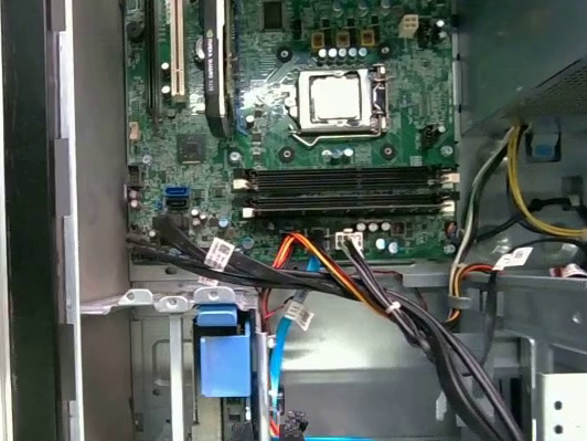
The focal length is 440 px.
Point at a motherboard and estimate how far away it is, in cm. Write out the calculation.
Location: (283, 116)
Endpoints: (128, 131), (454, 131)
Size in pixels = 454 − 128 = 326 px
Actual size ≈ 24.2 cm
Depth = focal length × actual size ÷ size in pixels = 440 × 24.2 ÷ 326 = 32.7 cm
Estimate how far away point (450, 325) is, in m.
0.297
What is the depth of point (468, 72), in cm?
31.8
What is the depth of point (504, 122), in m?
0.299
